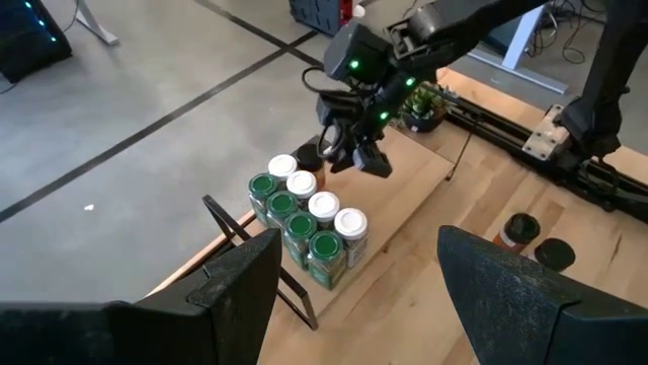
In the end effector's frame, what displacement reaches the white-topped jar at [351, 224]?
right: 2.4 centimeters, down: 14.8 centimeters, forward: 30.8 centimeters
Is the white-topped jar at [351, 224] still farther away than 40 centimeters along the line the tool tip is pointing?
no
